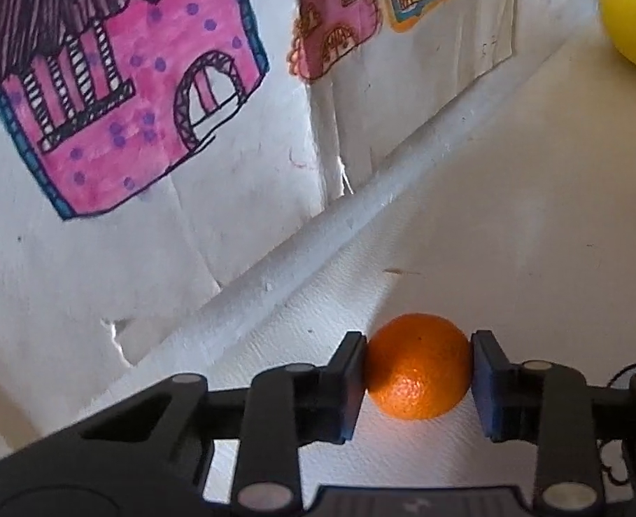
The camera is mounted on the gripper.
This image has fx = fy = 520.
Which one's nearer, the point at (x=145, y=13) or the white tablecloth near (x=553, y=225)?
point at (x=145, y=13)
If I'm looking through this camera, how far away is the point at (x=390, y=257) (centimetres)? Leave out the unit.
20.8
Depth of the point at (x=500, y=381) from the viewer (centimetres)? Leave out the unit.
11.0
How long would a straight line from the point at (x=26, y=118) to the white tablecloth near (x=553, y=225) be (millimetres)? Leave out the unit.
199
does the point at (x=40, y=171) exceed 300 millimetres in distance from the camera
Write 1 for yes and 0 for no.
0
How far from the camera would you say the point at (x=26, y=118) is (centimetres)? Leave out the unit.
10.4
